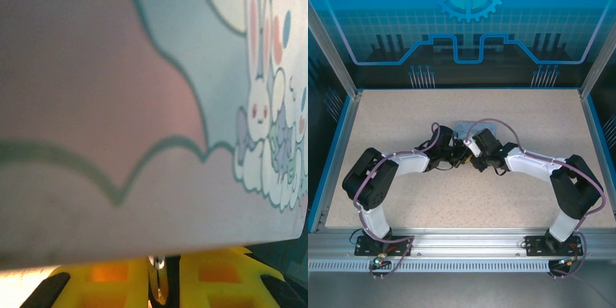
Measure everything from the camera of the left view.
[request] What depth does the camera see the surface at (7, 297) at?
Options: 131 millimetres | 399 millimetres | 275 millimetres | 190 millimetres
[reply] 131 millimetres
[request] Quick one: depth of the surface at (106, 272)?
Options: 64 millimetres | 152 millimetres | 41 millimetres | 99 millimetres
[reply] 64 millimetres
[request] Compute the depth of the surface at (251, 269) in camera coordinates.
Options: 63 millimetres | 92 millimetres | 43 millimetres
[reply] 63 millimetres
